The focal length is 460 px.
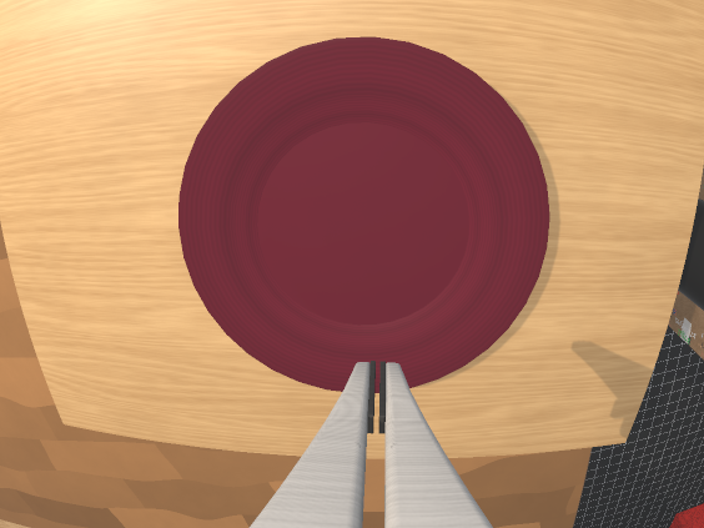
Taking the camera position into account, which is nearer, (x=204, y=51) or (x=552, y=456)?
(x=204, y=51)

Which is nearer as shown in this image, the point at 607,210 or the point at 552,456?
the point at 607,210

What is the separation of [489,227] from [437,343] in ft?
0.28

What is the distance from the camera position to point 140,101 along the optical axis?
0.26 meters

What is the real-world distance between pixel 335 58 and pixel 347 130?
4.3 centimetres

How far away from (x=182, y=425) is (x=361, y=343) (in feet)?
0.58

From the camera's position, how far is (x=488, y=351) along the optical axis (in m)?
0.31

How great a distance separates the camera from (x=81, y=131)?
0.26m

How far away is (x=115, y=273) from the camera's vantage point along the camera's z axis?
30.2 cm

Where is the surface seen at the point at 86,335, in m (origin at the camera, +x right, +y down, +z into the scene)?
(-0.215, 0.057, 0.324)

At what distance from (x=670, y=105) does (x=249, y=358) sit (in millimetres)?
344

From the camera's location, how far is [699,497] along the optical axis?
5.406 ft

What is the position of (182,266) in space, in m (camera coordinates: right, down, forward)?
(-0.115, 0.002, 0.297)

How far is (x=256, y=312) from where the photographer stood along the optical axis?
0.29 m

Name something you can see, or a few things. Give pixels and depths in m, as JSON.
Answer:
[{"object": "plate", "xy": [363, 212], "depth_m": 0.273}]

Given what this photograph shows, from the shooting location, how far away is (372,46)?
22.7 centimetres

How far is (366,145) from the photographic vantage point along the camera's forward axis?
25.8 cm
